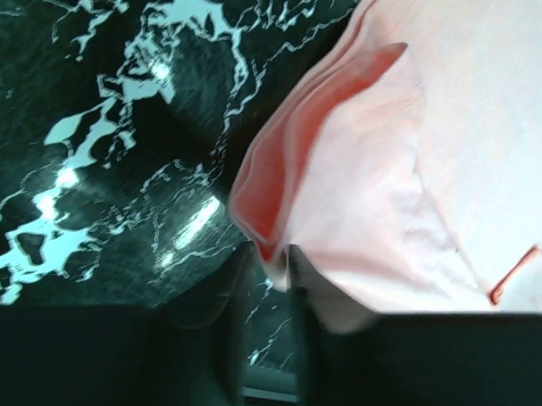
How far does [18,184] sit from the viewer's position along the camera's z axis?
0.441ft

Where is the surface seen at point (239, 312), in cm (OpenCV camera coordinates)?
(-0.8, 2.7, 8.5)

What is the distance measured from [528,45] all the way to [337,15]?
162 mm

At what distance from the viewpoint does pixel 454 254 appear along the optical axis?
31.8 cm

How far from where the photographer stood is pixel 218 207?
0.599 feet

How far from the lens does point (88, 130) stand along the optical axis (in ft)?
0.449

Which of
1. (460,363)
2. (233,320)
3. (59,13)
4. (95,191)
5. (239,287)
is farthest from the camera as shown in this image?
(95,191)

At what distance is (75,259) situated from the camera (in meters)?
0.160

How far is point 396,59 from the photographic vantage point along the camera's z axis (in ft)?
0.586

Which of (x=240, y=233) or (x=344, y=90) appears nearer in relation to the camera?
(x=344, y=90)

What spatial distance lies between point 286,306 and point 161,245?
0.113 m

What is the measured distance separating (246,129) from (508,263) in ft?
1.288

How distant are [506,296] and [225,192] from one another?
445 mm

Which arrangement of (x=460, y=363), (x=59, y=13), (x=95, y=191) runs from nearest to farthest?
(x=460, y=363)
(x=59, y=13)
(x=95, y=191)

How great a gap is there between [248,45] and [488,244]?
1.076 feet

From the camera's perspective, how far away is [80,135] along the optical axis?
136mm

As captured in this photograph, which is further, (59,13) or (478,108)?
(478,108)

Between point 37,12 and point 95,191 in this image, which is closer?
point 37,12

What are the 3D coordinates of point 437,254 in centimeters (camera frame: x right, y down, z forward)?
(14.3, 4.5, 29.8)

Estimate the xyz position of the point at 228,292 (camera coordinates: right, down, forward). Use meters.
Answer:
(-0.011, 0.023, 0.089)

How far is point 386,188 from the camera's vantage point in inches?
8.80

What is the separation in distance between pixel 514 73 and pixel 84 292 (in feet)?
0.997

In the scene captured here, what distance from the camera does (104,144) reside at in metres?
0.142
